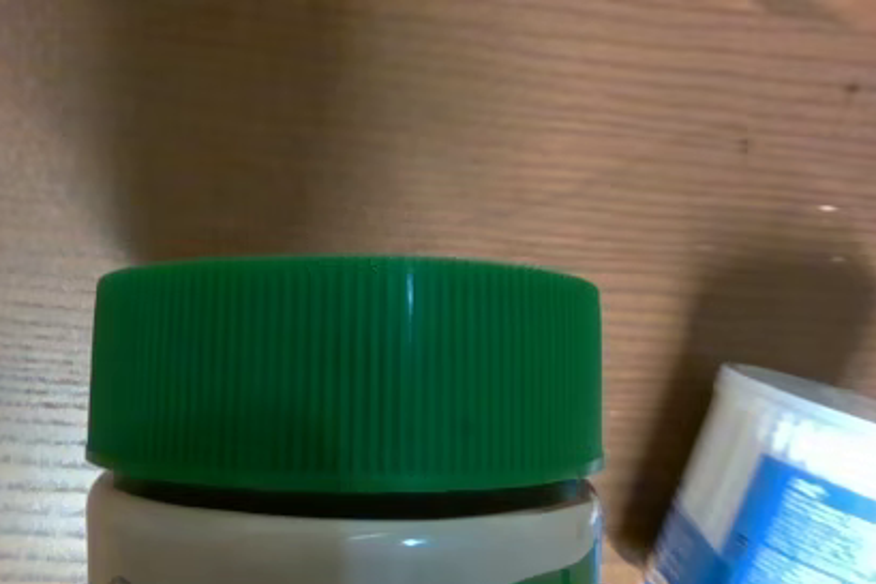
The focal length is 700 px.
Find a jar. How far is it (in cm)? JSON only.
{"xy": [348, 398], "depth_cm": 6.4}
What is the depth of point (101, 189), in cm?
17.7
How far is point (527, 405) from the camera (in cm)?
7.0
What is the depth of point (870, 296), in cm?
23.2
